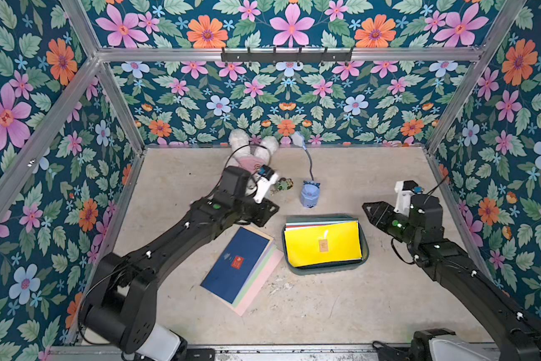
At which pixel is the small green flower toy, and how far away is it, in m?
(285, 184), 1.086 m
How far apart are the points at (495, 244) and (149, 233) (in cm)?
108.1
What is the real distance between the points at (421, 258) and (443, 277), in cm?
5.3
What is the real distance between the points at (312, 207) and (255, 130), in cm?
39.0
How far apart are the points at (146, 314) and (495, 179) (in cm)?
101.0
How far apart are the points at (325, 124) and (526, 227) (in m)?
0.687
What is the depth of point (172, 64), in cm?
98.8
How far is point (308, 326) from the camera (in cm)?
81.6
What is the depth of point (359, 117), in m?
1.166
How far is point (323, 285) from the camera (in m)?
0.882
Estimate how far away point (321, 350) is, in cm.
78.3
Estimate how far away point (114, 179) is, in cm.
110.3
